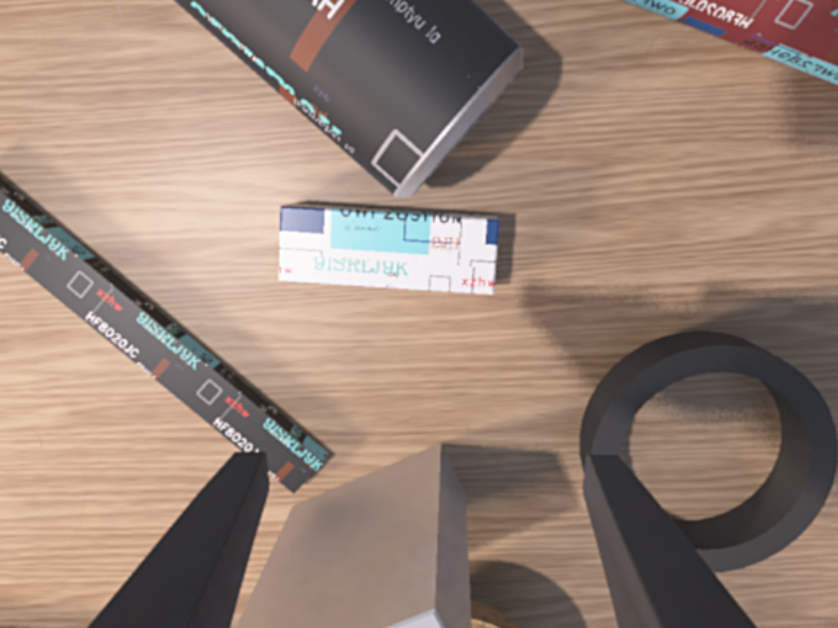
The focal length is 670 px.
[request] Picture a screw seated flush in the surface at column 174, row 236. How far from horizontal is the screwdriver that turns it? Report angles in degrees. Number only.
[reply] 90
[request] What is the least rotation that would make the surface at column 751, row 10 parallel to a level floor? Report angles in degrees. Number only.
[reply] 54
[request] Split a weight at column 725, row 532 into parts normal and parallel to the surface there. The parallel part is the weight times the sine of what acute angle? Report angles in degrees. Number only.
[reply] 90
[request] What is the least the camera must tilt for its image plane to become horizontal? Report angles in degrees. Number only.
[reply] 12
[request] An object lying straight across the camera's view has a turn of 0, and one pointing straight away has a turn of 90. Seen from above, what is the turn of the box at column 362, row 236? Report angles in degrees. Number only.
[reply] 3
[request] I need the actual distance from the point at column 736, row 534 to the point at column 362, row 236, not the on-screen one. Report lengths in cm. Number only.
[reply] 19.8
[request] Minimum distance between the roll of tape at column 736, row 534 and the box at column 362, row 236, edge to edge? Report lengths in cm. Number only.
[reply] 6.3
